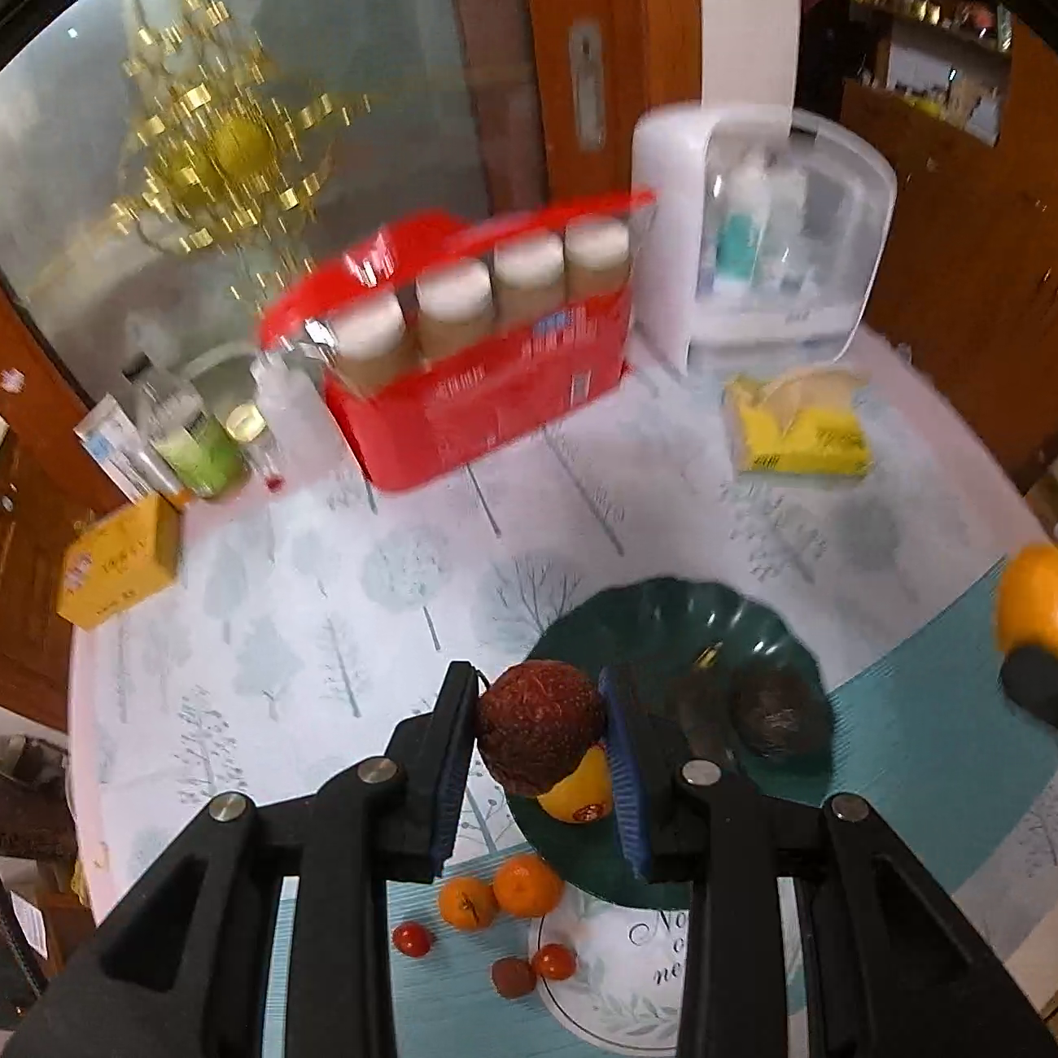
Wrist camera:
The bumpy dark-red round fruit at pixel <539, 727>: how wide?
The bumpy dark-red round fruit at pixel <539, 727>: about 3.1 centimeters.
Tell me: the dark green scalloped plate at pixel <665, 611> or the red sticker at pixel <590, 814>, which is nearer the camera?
It's the red sticker.
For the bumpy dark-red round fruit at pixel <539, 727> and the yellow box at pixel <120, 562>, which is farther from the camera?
The yellow box is the farther one.
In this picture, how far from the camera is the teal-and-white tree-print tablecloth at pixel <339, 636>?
40.2 centimeters.
